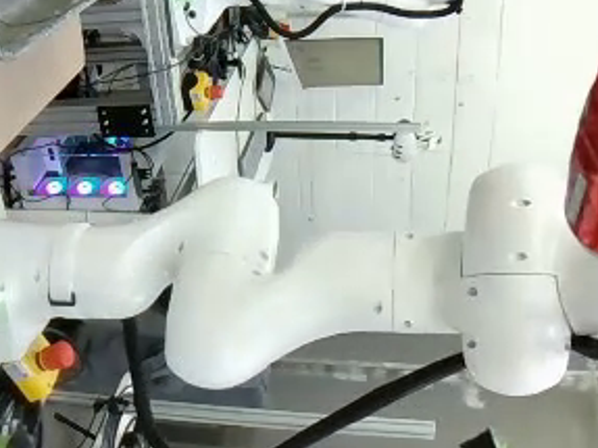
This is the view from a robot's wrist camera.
<question>Need depth of the point at <213, 28> from the camera.</question>
<answer>205 cm</answer>
<question>Not the pixel distance, the real one: how far is the point at <61, 65> from the point at <392, 48>?</question>
<answer>301 cm</answer>
<question>What's the distance to the point at <496, 90> from the camera position?</question>
<answer>376 cm</answer>
<question>Does the point at <169, 278> sit beyond the 63 cm mark from the camera?</question>
<answer>Yes</answer>
<question>What depth does the camera see the point at <305, 188> at?</question>
<answer>412 cm</answer>
<question>Find how much deeper the point at <469, 140> is than the point at <61, 65> in this image.</question>
<answer>306 cm</answer>
